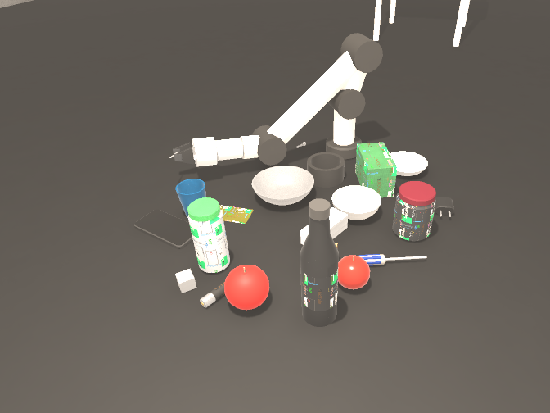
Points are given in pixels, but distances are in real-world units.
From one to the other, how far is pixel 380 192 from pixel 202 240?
446 mm

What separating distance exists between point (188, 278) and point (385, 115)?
0.894m

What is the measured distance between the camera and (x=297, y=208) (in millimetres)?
980

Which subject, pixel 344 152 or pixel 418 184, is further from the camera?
pixel 344 152

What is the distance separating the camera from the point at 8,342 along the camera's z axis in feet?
2.377

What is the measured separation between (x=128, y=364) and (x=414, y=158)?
32.51 inches

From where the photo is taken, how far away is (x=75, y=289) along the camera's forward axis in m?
0.815

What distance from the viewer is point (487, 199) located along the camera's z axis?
0.963 meters

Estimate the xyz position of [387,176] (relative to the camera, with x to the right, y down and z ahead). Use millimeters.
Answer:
(259, -69, 959)

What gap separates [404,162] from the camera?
3.635ft

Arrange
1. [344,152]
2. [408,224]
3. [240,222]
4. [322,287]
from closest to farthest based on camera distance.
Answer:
[322,287], [408,224], [240,222], [344,152]

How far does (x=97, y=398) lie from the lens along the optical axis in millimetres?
631

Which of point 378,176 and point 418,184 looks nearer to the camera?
point 418,184

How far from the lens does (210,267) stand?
0.809 metres

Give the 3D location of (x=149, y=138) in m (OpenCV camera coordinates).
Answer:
(-0.385, -0.208, 1.319)

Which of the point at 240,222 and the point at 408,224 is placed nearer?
the point at 408,224

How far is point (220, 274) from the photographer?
0.821 m

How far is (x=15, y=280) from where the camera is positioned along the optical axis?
84.6 cm

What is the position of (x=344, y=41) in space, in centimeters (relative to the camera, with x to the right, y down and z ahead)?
(17.5, -41.1, 104.4)

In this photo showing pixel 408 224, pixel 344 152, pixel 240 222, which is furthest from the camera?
pixel 344 152

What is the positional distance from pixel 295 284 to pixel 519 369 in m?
0.383

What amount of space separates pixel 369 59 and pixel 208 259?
610mm

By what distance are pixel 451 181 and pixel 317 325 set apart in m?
0.558
